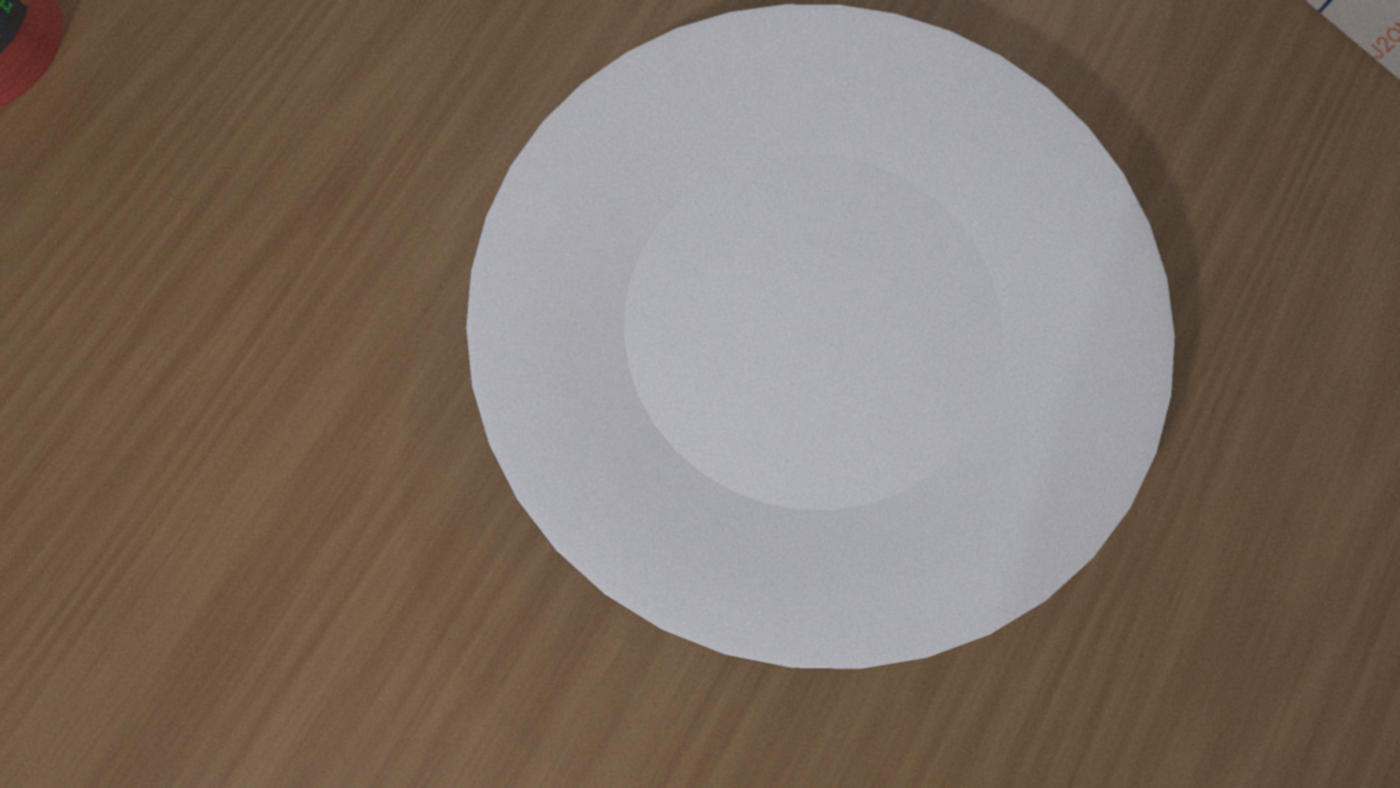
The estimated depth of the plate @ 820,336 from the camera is 10 inches.
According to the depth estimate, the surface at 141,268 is 11 inches from the camera.
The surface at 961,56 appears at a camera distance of 11 inches.
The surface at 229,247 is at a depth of 11 inches.
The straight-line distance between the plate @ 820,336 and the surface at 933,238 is 2 inches.
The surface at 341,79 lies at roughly 11 inches from the camera.
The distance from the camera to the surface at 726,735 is 9 inches.
